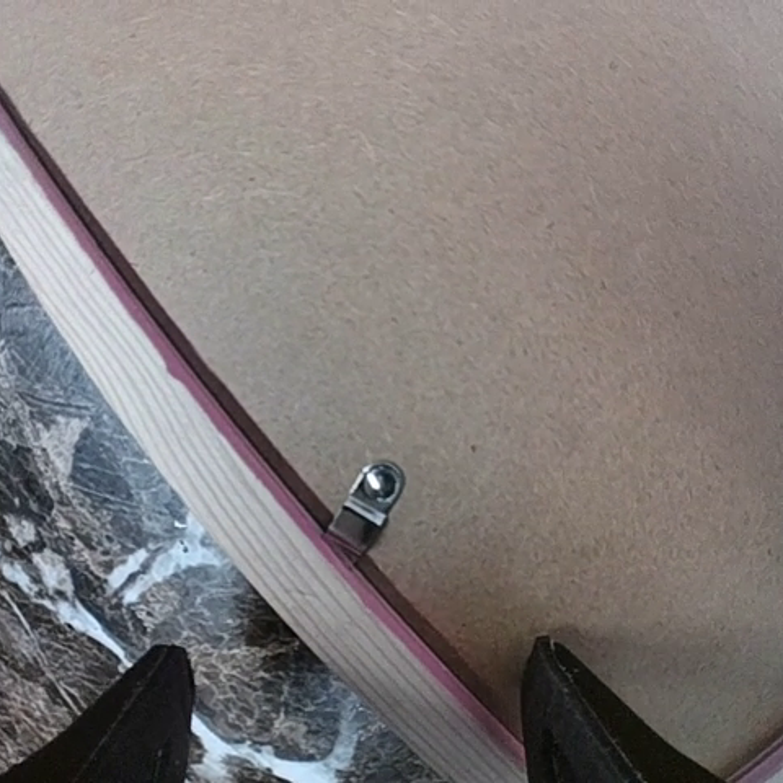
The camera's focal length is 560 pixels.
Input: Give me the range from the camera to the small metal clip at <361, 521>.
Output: It's about 98 mm away.
